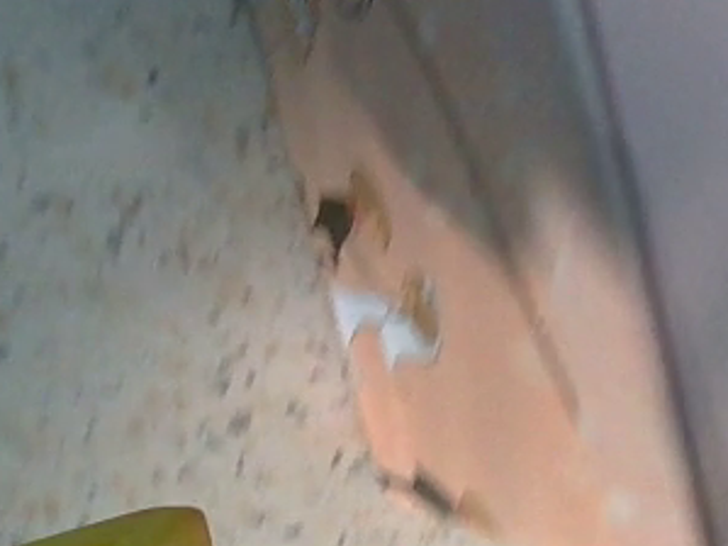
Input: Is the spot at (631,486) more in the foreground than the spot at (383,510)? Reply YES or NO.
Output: YES
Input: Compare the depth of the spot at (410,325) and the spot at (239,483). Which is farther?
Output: the spot at (239,483)
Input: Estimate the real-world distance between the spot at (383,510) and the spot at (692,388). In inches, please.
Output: 3.6 in
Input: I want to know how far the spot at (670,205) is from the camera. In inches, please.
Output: 3.7 in
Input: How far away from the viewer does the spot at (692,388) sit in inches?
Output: 3.7 in
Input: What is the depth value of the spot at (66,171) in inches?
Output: 6.0 in
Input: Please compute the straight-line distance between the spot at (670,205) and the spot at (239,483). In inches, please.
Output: 3.8 in
